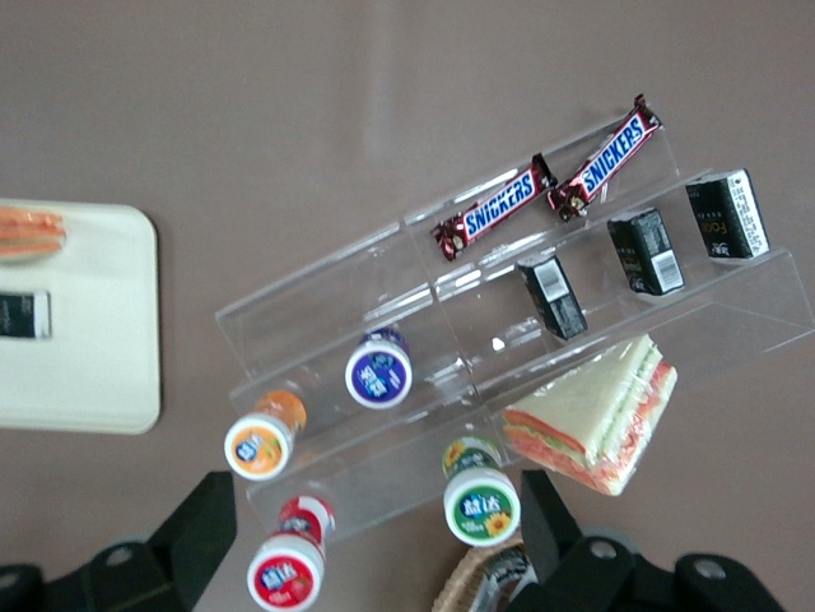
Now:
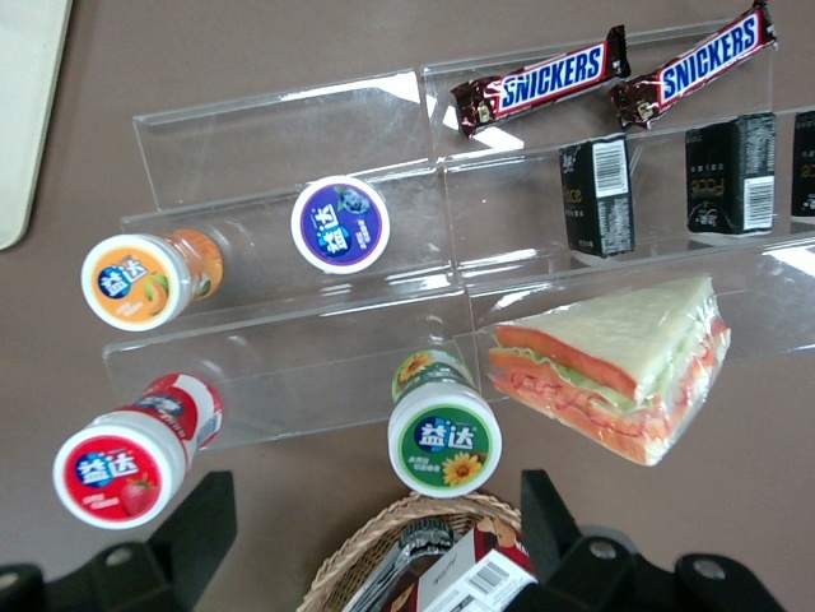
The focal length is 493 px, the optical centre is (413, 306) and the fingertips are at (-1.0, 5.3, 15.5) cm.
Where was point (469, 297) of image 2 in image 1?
[479, 395]
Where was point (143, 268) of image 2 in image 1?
[261, 437]
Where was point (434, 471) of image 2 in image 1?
[480, 529]
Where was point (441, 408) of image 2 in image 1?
[472, 488]
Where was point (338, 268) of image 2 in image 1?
[384, 404]
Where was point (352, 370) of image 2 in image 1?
[412, 464]
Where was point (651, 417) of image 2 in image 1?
[605, 465]
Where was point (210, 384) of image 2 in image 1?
[320, 497]
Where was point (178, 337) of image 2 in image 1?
[291, 472]
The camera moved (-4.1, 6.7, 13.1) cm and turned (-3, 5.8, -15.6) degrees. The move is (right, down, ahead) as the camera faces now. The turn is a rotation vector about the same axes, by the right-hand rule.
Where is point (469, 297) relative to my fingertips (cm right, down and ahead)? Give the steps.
In image 1: (479, 395)
Lens distortion: small
Corrected for the turn = (479, 395) rotated by (3, -5.8, 15.6) degrees = (407, 376)
Parallax in y = 376 - 297 = 79 px
Pixels from centre = 376 - 306 = 70 px
Depth = (focal length × move down - pixels from centre × move ahead) / parallax = (493 × 6.7 - 70 × 13.1) / 79 = (3303.1 - 917) / 79 = 2386.1 / 79 = 30.2 cm
Right of the camera = (x - centre x) × depth / focal length = (469 - 413) × 30.2 / 493 = 3.4 cm
Down from the camera = (y - centre y) × depth / focal length = (297 - 306) × 30.2 / 493 = -0.6 cm
Offset = (right, down, depth) - fingertips = (3.4, -0.6, 30.2) - (-1.0, 5.3, 15.5) = (4.4, -5.9, 14.7) cm
Between the fingers? no
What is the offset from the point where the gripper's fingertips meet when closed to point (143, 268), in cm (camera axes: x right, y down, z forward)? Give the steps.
In image 1: (261, 437)
Lens distortion: small
Corrected for the turn = (261, 437) rotated by (3, -5.8, 15.6) degrees = (179, 361)
Parallax in y = 361 - 268 = 93 px
Pixels from centre = 361 - 306 = 55 px
Depth = (focal length × move down - pixels from centre × move ahead) / parallax = (493 × 6.7 - 55 × 13.1) / 93 = (3303.1 - 720.5) / 93 = 2582.6 / 93 = 27.8 cm
Right of the camera = (x - centre x) × depth / focal length = (143 - 413) × 27.8 / 493 = -15.2 cm
Down from the camera = (y - centre y) × depth / focal length = (268 - 306) × 27.8 / 493 = -2.1 cm
Offset = (right, down, depth) - fingertips = (-15.2, -2.1, 27.8) - (-1.0, 5.3, 15.5) = (-14.2, -7.4, 12.3) cm
Between the fingers? no
